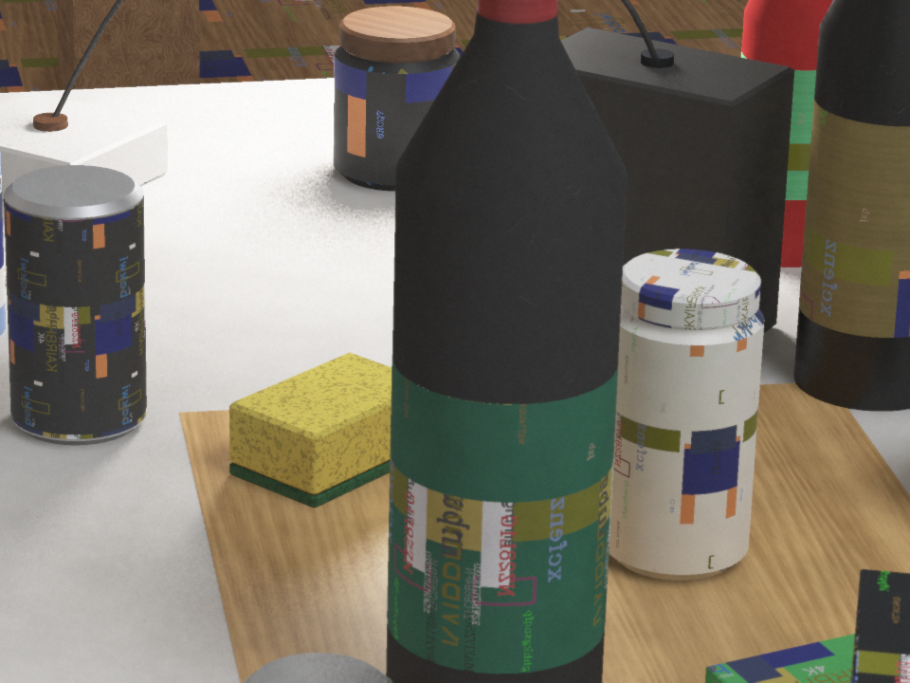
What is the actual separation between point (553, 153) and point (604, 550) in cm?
17.3

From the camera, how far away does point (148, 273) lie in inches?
67.05

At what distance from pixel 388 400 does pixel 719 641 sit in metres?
0.220

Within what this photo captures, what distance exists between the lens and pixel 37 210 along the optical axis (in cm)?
145.0

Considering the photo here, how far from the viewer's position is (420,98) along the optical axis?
1.808m

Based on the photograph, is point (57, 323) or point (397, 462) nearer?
point (397, 462)

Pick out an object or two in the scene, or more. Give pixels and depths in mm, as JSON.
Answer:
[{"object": "sponge", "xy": [315, 431], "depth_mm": 1427}, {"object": "can", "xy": [76, 304], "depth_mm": 1463}]

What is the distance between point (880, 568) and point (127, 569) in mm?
336

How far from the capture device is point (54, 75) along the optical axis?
15.509 ft

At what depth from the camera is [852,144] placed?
150.9 cm

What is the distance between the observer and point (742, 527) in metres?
1.380

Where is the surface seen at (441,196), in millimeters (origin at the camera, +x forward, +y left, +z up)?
(1149, 5, 53)

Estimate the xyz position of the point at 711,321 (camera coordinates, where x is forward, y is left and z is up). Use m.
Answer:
(1.329, -0.109, 0.009)

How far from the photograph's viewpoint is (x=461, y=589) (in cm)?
120.3

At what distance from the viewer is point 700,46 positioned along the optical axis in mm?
4950

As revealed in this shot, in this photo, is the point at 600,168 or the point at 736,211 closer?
the point at 600,168

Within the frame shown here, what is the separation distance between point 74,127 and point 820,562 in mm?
615

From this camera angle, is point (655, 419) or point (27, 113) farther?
point (27, 113)
